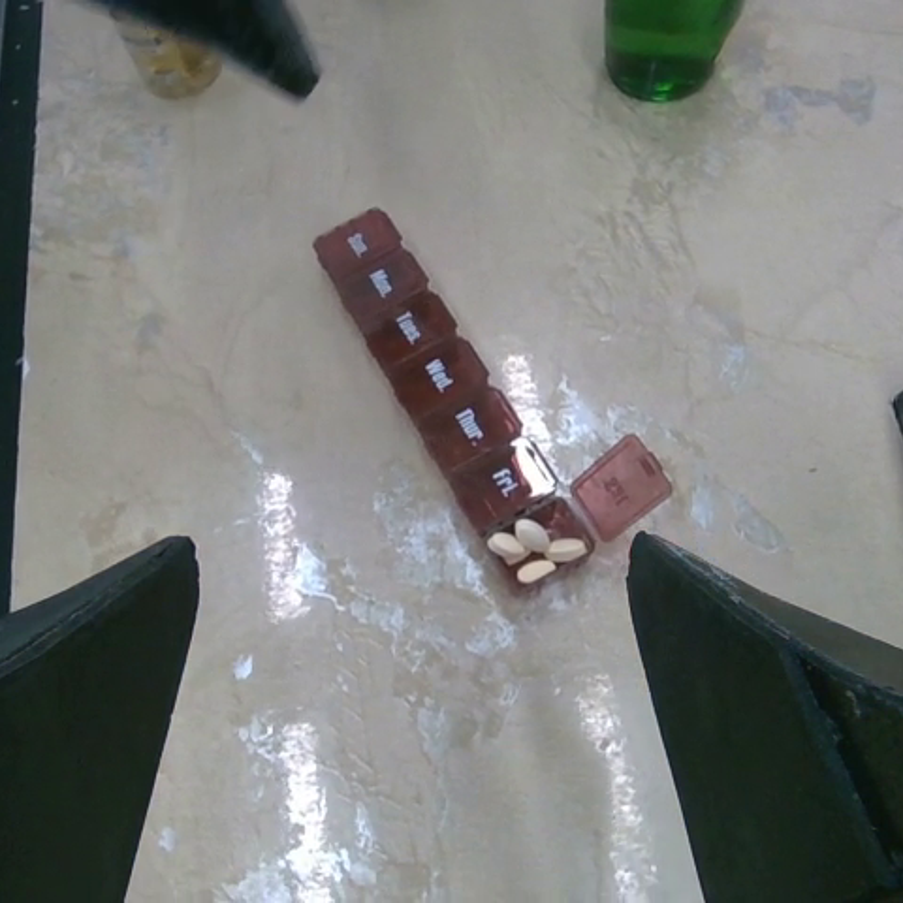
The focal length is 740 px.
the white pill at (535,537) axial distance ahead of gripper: 0.08 m.
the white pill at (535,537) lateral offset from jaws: Right by 0.05 m.
